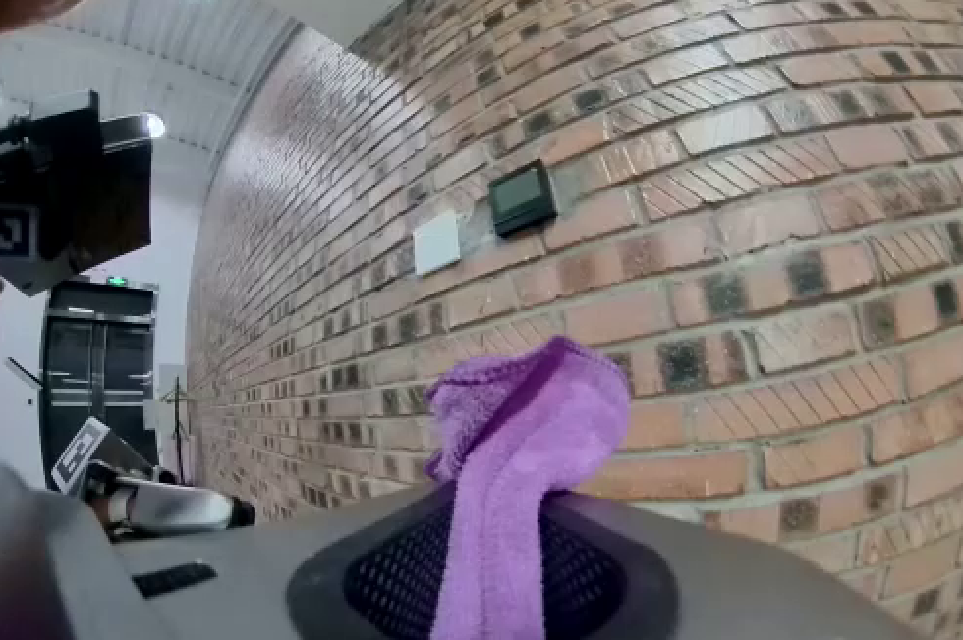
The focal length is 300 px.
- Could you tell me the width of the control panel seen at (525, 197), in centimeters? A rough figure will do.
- 9 centimeters
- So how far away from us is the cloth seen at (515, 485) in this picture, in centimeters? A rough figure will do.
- 8 centimeters
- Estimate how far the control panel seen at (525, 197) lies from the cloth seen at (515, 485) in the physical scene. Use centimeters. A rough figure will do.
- 37 centimeters
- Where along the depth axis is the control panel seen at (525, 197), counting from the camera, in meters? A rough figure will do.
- 0.37 meters
